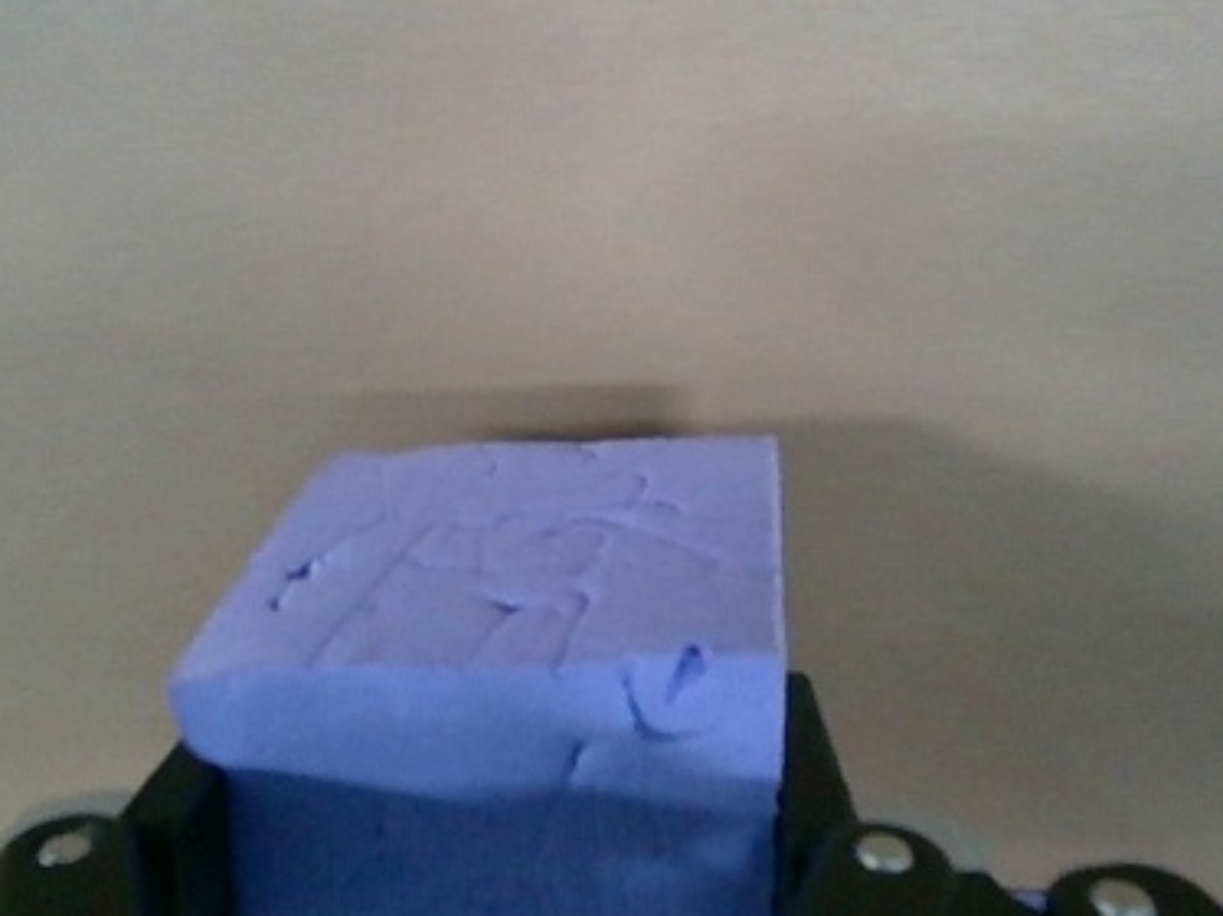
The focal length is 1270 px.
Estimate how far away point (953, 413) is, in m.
0.20
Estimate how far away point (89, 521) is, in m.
0.22
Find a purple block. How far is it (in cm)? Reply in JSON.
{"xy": [482, 685], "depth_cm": 11.7}
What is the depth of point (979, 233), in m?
0.20
